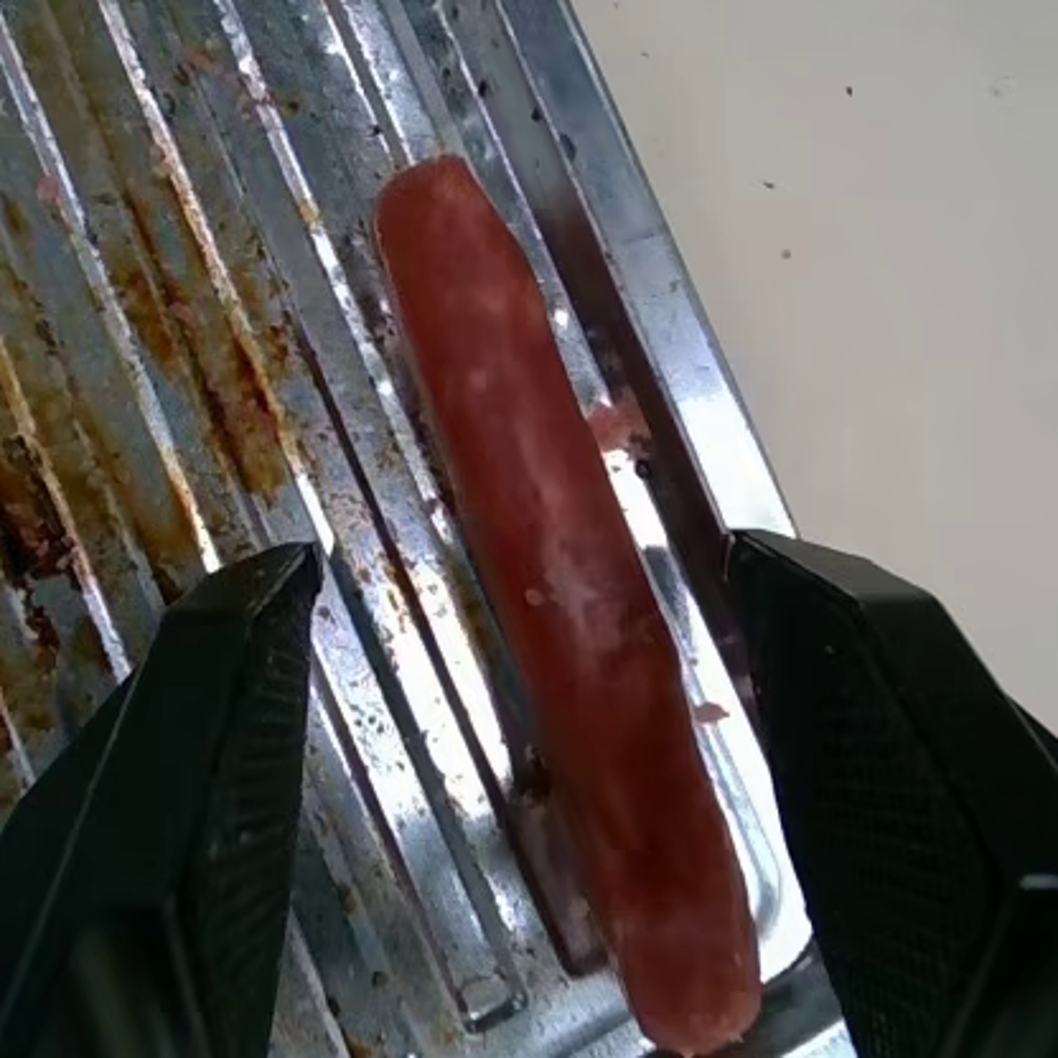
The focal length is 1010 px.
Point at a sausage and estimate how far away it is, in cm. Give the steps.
Position in the image: (545, 527)
Opposite edges: (426, 164), (722, 1044)
Apparent size = √((722 − 426)² + (1044 − 164)²) = 928 px
Physical size ≈ 10.4 cm
Distance = focal length × physical size ÷ apparent size = 1010 × 10.4 ÷ 928 = 11.3 cm
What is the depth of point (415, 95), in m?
0.14
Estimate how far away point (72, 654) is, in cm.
12.3
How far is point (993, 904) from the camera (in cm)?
5.8
